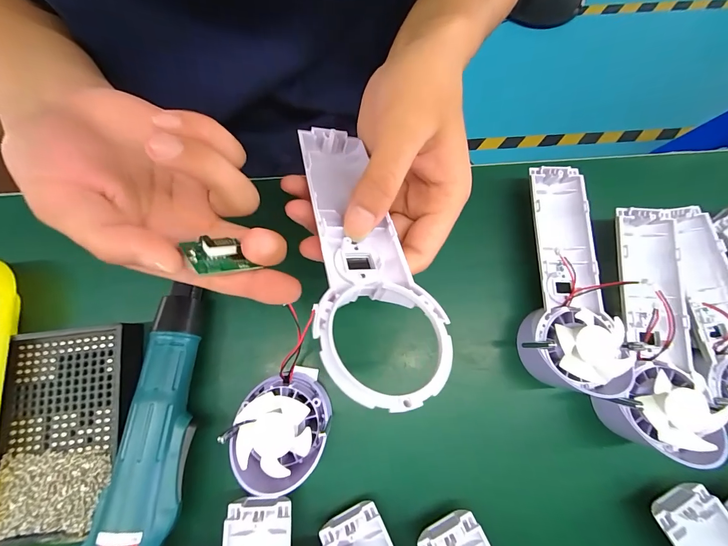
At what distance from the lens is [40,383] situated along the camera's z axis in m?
0.240

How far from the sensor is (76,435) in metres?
0.232

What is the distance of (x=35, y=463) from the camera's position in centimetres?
22.3

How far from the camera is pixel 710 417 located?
0.681 ft

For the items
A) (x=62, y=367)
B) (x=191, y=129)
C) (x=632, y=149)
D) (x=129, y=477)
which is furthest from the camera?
(x=632, y=149)

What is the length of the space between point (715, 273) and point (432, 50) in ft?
0.911

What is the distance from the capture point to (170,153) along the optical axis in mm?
141

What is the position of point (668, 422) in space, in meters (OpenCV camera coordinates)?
(0.194, 0.095, 0.207)

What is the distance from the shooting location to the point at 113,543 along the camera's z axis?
0.187 metres

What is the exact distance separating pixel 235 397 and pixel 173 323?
75 mm

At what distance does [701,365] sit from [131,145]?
395 millimetres

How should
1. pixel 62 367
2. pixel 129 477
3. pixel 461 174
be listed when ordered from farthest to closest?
pixel 62 367 > pixel 129 477 > pixel 461 174

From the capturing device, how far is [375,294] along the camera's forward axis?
165 millimetres

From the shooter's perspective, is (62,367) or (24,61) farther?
(62,367)

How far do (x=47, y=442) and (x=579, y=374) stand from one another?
372 millimetres

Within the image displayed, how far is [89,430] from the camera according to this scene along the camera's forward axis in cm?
23.2

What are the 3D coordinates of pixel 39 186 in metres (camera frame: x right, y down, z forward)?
(-0.141, -0.037, 0.141)

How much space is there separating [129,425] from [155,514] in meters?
0.056

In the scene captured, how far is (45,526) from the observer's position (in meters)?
0.211

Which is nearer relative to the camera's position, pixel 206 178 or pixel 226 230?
pixel 206 178

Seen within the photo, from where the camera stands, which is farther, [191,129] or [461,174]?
[461,174]

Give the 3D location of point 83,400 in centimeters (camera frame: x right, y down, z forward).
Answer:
(-20.5, 9.3, 23.7)

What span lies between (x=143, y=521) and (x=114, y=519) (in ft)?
0.053
